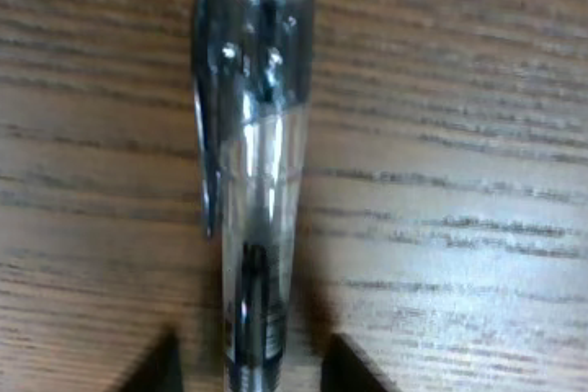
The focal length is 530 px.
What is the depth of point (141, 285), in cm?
8.9
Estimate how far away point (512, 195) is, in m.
0.08
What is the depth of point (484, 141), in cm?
7.8
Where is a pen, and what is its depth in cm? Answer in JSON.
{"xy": [253, 2], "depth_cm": 6.2}
